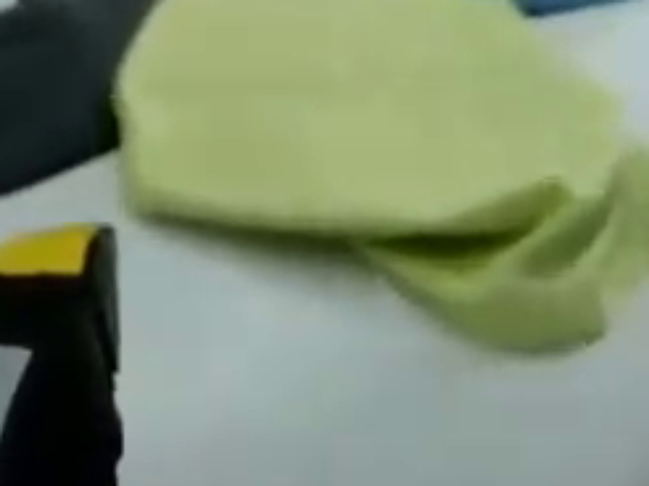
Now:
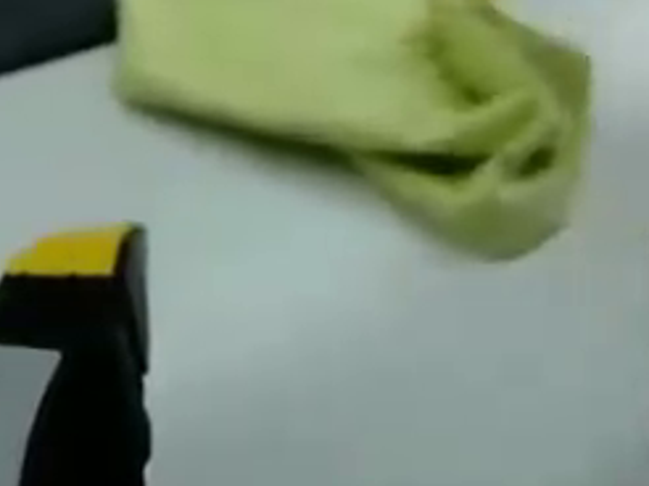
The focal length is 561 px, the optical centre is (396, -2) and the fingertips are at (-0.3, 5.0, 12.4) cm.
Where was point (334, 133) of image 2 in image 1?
[347, 222]
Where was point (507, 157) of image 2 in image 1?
[531, 246]
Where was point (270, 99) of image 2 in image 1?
[279, 192]
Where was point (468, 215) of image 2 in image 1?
[490, 308]
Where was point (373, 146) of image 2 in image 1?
[386, 232]
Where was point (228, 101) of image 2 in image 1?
[237, 201]
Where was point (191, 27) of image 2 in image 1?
[192, 121]
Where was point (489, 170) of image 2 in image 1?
[509, 258]
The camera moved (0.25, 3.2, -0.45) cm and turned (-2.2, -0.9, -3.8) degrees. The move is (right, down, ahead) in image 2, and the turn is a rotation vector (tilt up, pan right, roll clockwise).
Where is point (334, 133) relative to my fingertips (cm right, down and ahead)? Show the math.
Same point in image 1: (347, 222)
Lens distortion: too large to triangulate
Estimated depth: about 22.5 cm
Right of the camera: about -2.5 cm
Down from the camera: about 5.6 cm
From the fingertips = (right, down, depth) - fingertips = (-2.5, 5.6, 22.5) - (-0.3, 5.0, 12.4) = (-2.2, 0.6, 10.1) cm
Between the fingers? no
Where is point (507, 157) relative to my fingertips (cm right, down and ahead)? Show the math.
Same point in image 1: (531, 246)
Lens distortion: too large to triangulate
Estimated depth: about 22.0 cm
Right of the camera: about 4.6 cm
Down from the camera: about 6.5 cm
From the fingertips = (right, down, depth) - fingertips = (4.6, 6.5, 22.0) - (-0.3, 5.0, 12.4) = (4.9, 1.5, 9.6) cm
Between the fingers? no
